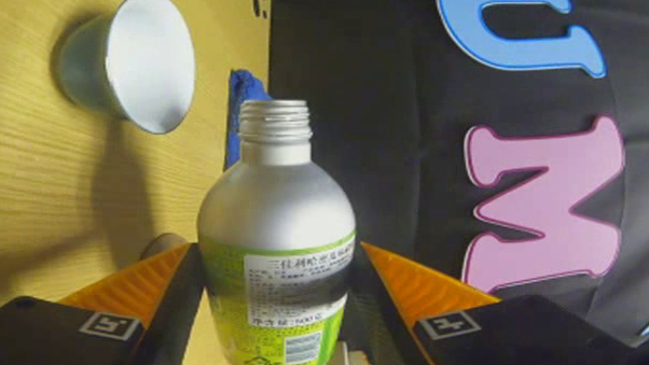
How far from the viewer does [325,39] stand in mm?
554

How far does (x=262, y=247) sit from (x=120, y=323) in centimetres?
5.8

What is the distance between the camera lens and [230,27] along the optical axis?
37.0 centimetres

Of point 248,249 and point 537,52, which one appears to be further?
point 537,52

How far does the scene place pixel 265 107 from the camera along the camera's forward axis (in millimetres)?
117

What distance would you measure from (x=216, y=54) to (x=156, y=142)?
174mm

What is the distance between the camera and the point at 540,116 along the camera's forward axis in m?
0.452

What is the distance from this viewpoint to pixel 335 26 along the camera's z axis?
55.1 cm

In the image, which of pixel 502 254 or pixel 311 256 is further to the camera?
pixel 502 254

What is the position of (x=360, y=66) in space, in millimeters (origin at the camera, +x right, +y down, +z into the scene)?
(68, -225, 534)

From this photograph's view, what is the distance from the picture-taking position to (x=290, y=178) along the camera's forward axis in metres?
0.120

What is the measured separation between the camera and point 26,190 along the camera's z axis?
9.5 cm

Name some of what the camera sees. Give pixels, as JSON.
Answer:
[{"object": "open teacup", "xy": [129, 60]}, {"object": "water bottle", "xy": [277, 244]}]

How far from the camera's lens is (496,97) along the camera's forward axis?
0.473 metres

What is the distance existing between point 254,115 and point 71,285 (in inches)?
5.47

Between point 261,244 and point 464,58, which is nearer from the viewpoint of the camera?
point 261,244

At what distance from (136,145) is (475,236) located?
18.58 inches

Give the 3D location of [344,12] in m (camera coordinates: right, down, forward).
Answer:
(0.050, -0.367, 0.549)
